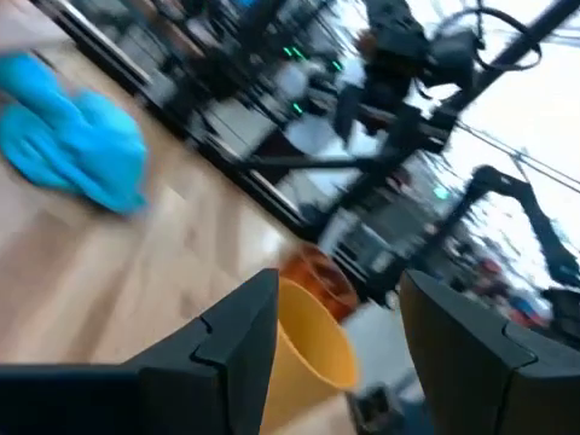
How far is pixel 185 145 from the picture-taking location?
0.717m

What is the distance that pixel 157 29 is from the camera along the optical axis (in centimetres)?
156.2

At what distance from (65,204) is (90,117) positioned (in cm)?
11.5

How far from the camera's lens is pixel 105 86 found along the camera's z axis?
628mm

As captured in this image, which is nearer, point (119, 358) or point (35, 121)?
point (119, 358)

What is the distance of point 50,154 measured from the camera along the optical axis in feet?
1.214

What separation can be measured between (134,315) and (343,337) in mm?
174

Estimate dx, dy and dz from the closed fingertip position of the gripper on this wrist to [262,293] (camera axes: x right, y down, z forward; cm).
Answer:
(-2.2, -0.3, -1.9)

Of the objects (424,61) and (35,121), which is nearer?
(35,121)

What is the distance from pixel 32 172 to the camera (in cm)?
35.2

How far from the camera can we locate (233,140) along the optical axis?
2.542ft

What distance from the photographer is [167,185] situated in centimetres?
54.9

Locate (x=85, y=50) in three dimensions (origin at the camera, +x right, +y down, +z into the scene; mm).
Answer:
(-334, -274, 655)

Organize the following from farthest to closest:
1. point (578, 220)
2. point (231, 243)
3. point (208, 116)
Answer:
point (578, 220) → point (208, 116) → point (231, 243)

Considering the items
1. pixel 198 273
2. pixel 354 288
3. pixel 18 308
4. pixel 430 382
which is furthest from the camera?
pixel 354 288

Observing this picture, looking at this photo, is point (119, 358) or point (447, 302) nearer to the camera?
point (447, 302)

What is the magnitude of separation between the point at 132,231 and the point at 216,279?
11.5 centimetres

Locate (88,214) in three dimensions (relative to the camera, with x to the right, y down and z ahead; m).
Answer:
(-0.189, -0.003, 0.378)

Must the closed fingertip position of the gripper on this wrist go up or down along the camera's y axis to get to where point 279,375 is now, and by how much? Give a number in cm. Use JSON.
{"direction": "down", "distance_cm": 7.3}

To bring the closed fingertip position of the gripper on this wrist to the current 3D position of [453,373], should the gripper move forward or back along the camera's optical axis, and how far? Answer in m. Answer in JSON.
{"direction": "back", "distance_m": 0.036}

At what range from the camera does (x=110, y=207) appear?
1.263ft

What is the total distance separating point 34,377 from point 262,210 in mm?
762

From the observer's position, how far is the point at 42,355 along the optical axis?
0.250 meters

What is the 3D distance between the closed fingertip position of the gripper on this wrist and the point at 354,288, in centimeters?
85.1

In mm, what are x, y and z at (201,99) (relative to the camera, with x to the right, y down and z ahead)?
(-158, -210, 709)

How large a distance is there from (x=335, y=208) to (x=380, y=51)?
394mm

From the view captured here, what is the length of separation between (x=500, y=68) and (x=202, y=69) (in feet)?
1.779
